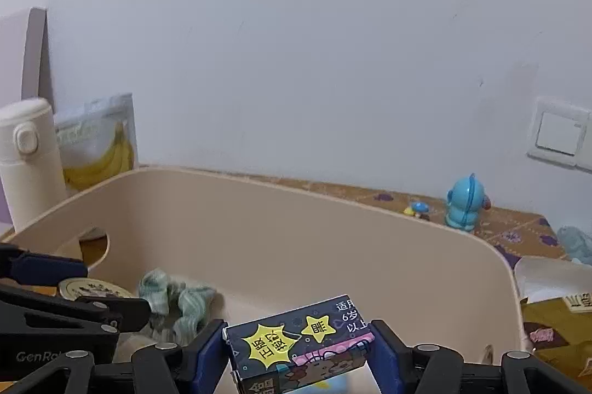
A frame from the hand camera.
Q: Between the gold bag at (582, 332) and the basket at (303, 223), how far is it? I need it in mm.
A: 223 millimeters.
Q: How wide should I open the fingers to get around the small dark box? I need it in mm.
A: 25 millimeters.
Q: Give me the longest visible dimension of the small dark box. I need it in mm.
A: 45 millimeters.
Q: How far away from the viewer does the small dark box sit? I need it in mm.
A: 122 millimeters.
